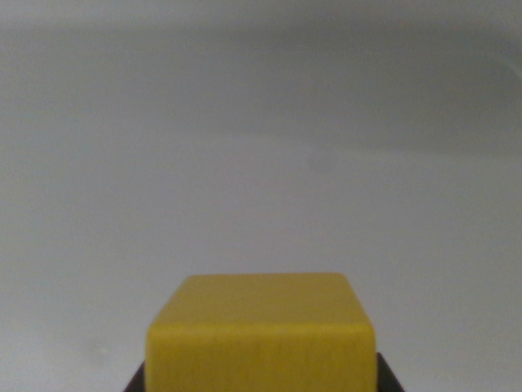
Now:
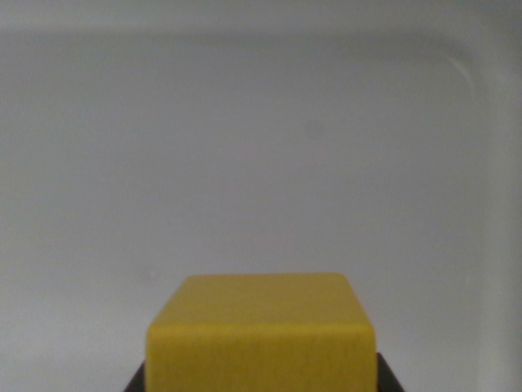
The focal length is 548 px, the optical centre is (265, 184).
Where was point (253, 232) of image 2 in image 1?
hidden
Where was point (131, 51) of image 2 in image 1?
[76, 50]
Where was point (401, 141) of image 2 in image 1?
[439, 174]
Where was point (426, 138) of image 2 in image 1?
[473, 169]
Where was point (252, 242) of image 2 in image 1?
hidden
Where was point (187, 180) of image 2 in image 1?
[151, 223]
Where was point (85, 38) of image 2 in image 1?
[15, 32]
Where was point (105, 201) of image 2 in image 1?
[41, 250]
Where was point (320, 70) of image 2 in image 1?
[330, 77]
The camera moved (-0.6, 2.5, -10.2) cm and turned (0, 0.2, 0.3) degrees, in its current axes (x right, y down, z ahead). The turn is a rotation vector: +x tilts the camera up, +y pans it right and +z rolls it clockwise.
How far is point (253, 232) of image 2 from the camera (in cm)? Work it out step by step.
In image 1: hidden, so can't triangulate
Depth ≈ 40.7 cm
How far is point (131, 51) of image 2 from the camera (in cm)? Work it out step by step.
In image 1: (76, 50)
Lens distortion: small
Without the rotation = (76, 50) rotated by (0, -0.2, -0.3) degrees = (73, 51)
Shift in x = 73 − 131 = -58 px
Pixels from centre = 73 − 265 = -192 px
Depth = (focal length × move right − pixels from centre × move ahead) / shift = (548 × (-0.6) − (-192) × (-10.2)) / (-58) = (-328.8 − 1958.4) / (-58) = -2287.2 / (-58) = 39.4 cm
